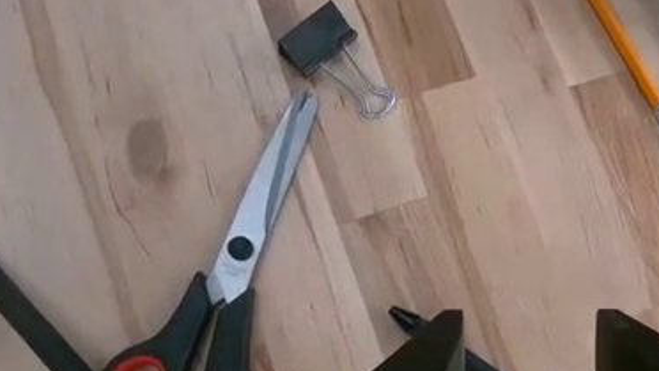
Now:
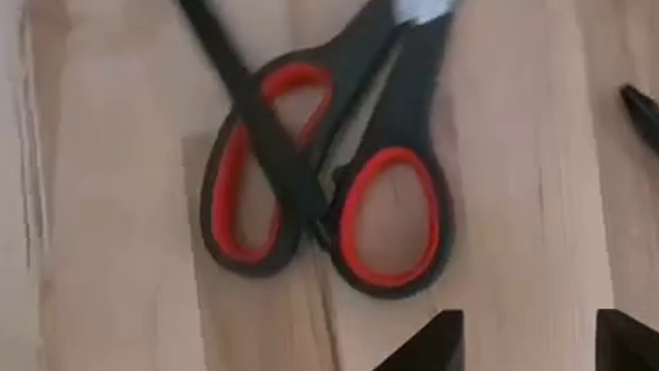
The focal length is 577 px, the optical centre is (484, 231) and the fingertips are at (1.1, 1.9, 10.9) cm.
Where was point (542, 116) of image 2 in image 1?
[338, 343]
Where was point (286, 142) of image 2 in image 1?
out of view
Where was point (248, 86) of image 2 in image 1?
out of view
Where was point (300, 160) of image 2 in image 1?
out of view
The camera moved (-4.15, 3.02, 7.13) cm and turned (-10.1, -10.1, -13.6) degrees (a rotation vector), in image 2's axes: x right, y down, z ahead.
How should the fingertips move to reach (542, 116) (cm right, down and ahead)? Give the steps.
Match in image 1: (338, 343)
Lens distortion: small
Corrected for the turn = (338, 343) rotated by (10.1, 10.1, 13.6) degrees = (434, 215)
Shift in x = 434 − 542 = -108 px
Pixels from centre = 434 − 484 = -50 px
Depth = (focal length × move right − pixels from centre × move ahead) / shift = (577 × (-4.15) − (-50) × 7.13) / (-108) = (-2394.55 − (-356.5)) / (-108) = -2038.05 / (-108) = 18.9 cm
Right of the camera = (x − centre x) × depth / focal length = (542 − 484) × 18.9 / 577 = 1.9 cm
Down from the camera = (y − centre y) × depth / focal length = (116 − 231) × 18.9 / 577 = -3.8 cm
Offset = (right, down, depth) − fingertips = (1.9, -3.8, 18.9) − (1.1, 1.9, 10.9) = (0.8, -5.7, 8.0) cm
Between the fingers? no
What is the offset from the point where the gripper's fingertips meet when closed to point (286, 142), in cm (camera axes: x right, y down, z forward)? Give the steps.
Match in image 1: out of view, so can't triangulate
Depth by eye ≈ 17.2 cm
Right of the camera = (x − centre x) × depth / focal length = (286 − 484) × 17.2 / 577 = -5.9 cm
Down from the camera = (y − centre y) × depth / focal length = (142 − 231) × 17.2 / 577 = -2.7 cm
Offset = (right, down, depth) − fingertips = (-5.9, -2.7, 17.2) − (1.1, 1.9, 10.9) = (-7.0, -4.6, 6.3) cm
Between the fingers? no
